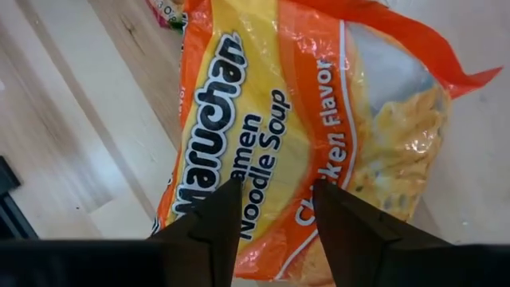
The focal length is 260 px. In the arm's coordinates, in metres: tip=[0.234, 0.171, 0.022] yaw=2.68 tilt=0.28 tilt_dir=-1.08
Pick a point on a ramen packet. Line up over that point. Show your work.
Ramen packet: pixel (278, 127)
Where the gripper would land: (280, 188)
Offset right in the picture ≈ 0.000 m
Offset up in the picture ≈ 0.027 m
Picture right, in the arm's axes = (cos(yaw), sin(yaw)) = (cos(2.68), sin(2.68)) = (-0.895, 0.445)
Picture up, in the arm's axes = (-sin(yaw), cos(yaw)) = (-0.445, -0.895)
Move = offset right × picture right + offset up × picture up = 0.000 × (-0.895, 0.445) + 0.027 × (-0.445, -0.895) = (-0.012, -0.024) m
New position = tip + move = (0.234, 0.171) + (-0.012, -0.024) = (0.222, 0.147) m
Length of the move = √((-0.012)² + (-0.024)²) = 0.027 m
Lined up already (within 0.02 m)? 0.027 ≥ 0.02, so no
